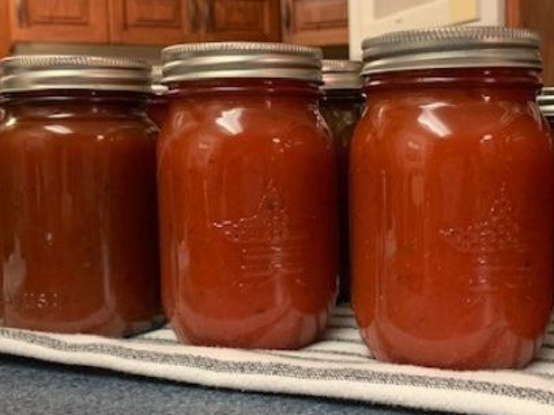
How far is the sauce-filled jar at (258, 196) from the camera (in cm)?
53.8
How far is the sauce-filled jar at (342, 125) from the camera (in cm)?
66.6
